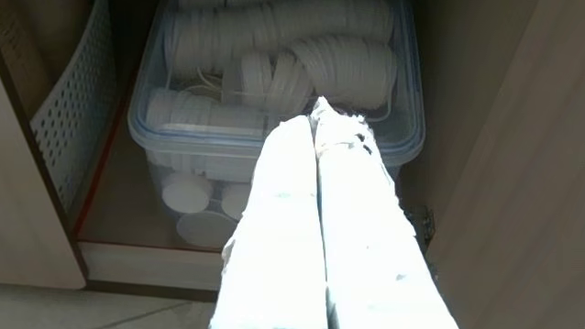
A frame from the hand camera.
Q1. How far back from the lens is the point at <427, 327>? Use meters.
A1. About 0.078 m.

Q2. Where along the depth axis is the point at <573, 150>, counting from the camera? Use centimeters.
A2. Approximately 36.8 cm.

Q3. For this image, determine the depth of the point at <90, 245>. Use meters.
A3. Estimated at 0.713 m.

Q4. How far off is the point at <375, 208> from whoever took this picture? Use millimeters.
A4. It's 99 mm away.

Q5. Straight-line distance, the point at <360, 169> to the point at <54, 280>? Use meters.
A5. About 0.712 m apart.

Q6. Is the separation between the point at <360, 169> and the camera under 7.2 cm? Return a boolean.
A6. False

